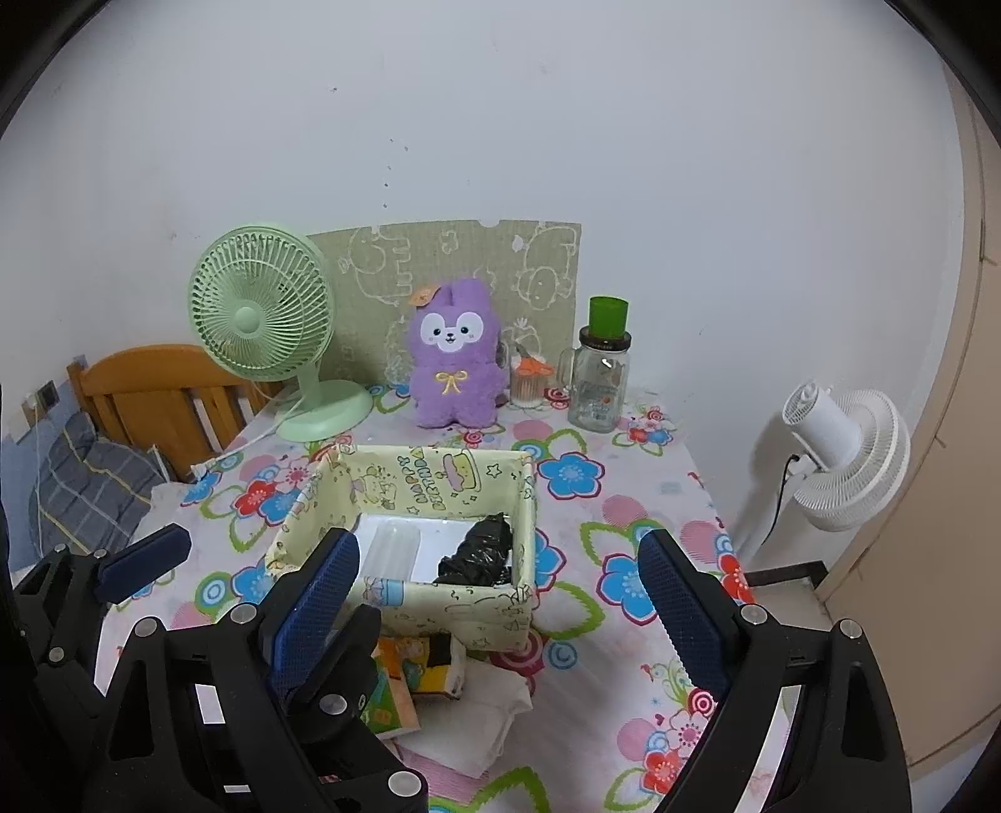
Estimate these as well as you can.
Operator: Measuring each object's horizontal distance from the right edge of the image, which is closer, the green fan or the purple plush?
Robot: The purple plush
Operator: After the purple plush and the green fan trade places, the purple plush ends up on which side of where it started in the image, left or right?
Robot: Left
